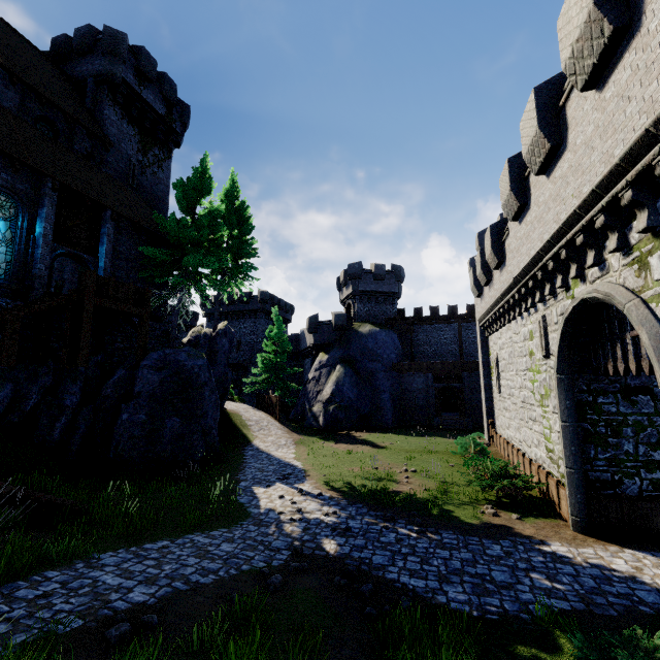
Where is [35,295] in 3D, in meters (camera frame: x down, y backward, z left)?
(-1.51, -14.42, 12.87)

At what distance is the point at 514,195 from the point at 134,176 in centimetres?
2489

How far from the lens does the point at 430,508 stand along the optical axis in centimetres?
1152

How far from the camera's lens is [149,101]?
81.8ft

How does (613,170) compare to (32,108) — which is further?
(32,108)

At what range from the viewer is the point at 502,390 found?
19.0 metres

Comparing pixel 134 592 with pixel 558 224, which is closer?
pixel 134 592

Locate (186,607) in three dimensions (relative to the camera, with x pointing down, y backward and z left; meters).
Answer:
(4.88, -5.79, 2.52)

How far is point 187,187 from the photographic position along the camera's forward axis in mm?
19797

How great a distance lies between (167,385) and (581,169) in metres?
17.5

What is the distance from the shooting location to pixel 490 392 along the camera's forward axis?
72.7 ft

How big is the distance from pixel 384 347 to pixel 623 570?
2564 centimetres

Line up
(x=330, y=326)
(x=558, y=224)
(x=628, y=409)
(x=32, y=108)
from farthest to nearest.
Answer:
(x=330, y=326)
(x=32, y=108)
(x=628, y=409)
(x=558, y=224)

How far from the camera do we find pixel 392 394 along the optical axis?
31.0 metres

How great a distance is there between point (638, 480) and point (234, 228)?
1011 inches

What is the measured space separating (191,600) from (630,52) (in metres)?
12.4

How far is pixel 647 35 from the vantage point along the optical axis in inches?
206

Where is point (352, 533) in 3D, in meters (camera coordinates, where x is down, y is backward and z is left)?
(6.02, -9.75, -0.66)

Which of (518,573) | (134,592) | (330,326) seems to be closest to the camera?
(134,592)

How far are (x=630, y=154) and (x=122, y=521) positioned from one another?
46.4 feet

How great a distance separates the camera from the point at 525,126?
9523 millimetres

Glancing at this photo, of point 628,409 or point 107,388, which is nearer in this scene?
point 628,409

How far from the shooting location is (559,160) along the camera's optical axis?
864 cm
